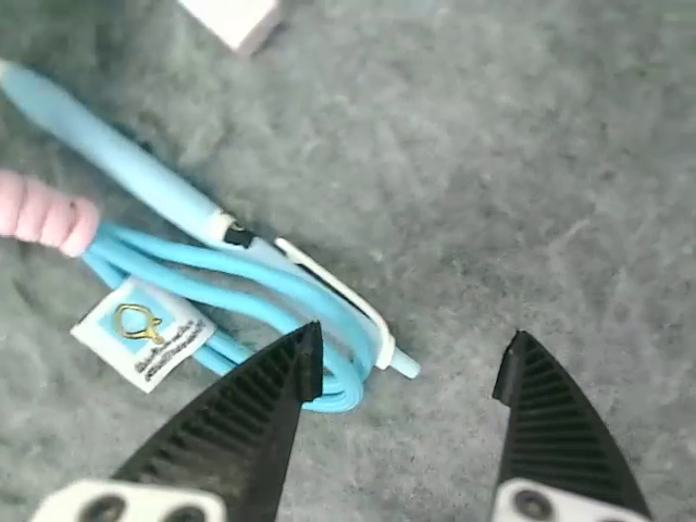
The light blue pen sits 13.1 centimeters from the camera.
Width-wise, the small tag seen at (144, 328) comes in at 2.9 centimeters.
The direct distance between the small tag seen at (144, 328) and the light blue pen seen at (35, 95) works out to 7.1 centimeters.
